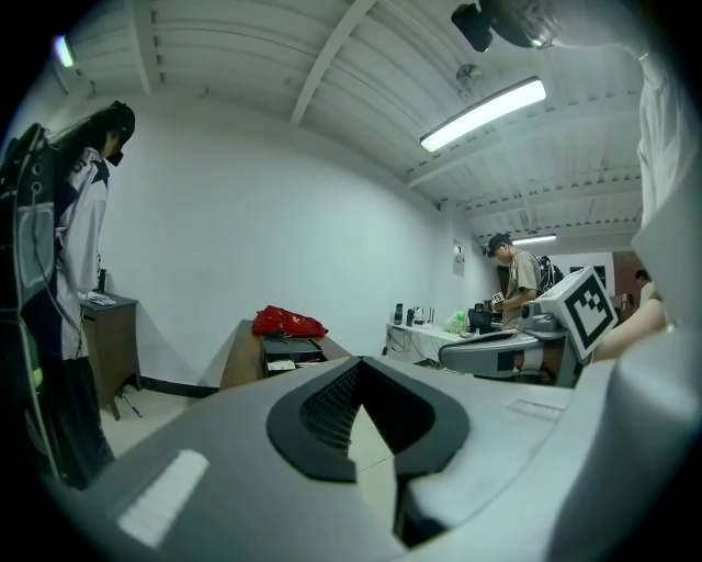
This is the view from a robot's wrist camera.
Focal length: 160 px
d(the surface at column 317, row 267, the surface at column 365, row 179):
1.23 m.
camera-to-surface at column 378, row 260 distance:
1.88 m.
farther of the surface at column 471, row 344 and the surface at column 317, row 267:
The surface at column 317, row 267.
